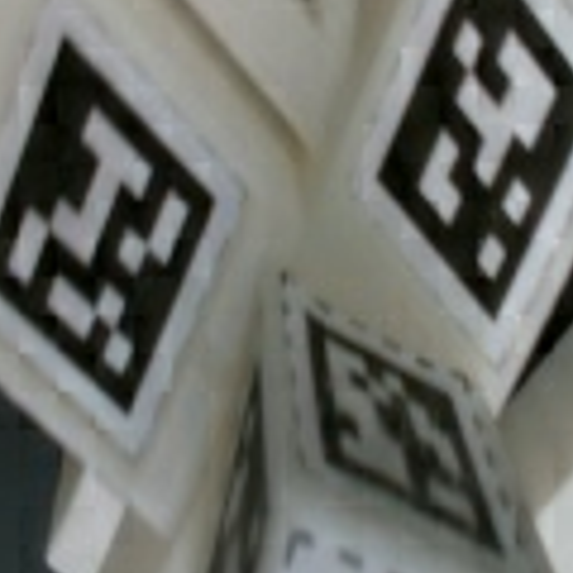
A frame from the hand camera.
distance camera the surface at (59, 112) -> Its depth is about 88 mm.
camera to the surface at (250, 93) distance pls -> The depth is 94 mm.
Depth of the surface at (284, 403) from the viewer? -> The surface at (284, 403) sits about 74 mm away.
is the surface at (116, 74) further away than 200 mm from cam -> no
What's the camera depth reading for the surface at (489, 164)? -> Somewhere near 92 mm.
